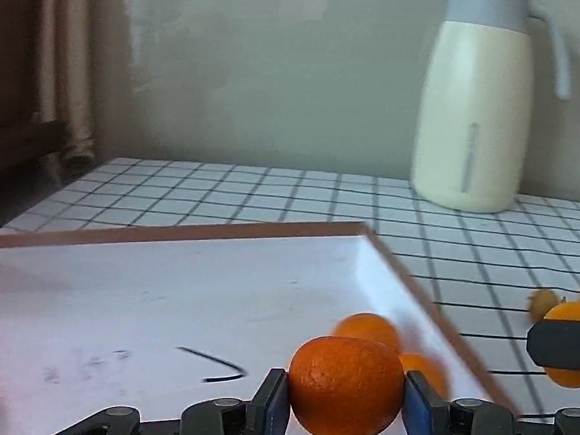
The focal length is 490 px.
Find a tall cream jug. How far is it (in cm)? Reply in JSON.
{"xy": [475, 110], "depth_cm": 50.3}
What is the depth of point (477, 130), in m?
0.51
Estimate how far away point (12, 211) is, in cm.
53.1
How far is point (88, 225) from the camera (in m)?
0.43
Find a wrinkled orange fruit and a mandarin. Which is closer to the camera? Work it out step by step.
Wrinkled orange fruit: at (345, 383), depth: about 13.4 cm
Mandarin: at (367, 324), depth: about 26.4 cm
Depths: 13.4 < 26.4
Closer to the camera: wrinkled orange fruit
